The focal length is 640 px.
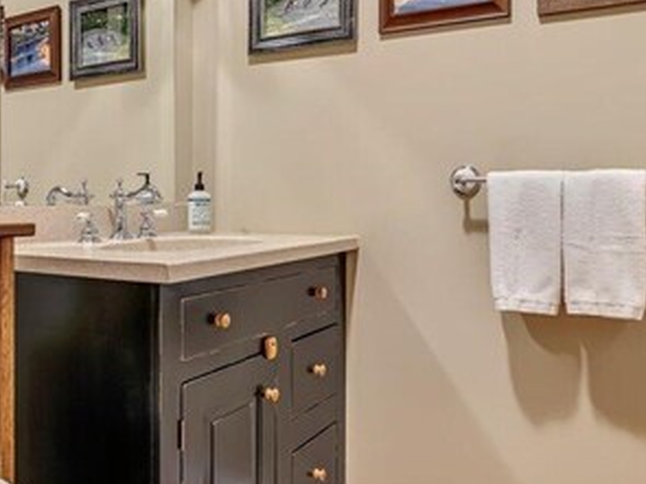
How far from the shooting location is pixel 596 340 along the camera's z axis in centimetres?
159

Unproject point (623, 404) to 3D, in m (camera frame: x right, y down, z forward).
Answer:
(0.68, 0.37, 1.58)

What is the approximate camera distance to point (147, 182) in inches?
75.1

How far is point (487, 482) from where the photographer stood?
1717 mm

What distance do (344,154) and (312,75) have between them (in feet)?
0.86

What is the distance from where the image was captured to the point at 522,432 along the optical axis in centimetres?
168

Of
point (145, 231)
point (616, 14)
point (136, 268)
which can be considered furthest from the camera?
point (145, 231)

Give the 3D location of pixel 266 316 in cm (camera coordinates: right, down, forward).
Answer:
(-14, 17, 146)

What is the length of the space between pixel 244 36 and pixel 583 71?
0.99 meters

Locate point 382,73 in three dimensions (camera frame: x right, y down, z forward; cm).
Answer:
(16, -47, 179)

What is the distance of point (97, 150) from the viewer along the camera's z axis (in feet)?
5.75

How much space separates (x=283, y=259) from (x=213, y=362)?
0.31m

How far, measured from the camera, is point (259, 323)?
144cm

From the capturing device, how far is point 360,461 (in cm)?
187

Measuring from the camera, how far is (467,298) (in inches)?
67.7

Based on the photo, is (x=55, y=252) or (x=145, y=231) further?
(x=145, y=231)

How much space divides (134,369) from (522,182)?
3.20 ft

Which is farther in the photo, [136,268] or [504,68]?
[504,68]

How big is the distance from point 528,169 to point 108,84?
1.16 m

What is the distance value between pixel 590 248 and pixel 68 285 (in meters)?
1.12

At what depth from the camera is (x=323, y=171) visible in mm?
1887

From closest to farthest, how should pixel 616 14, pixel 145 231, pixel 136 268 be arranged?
pixel 136 268 < pixel 616 14 < pixel 145 231

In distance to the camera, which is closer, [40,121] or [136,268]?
[136,268]
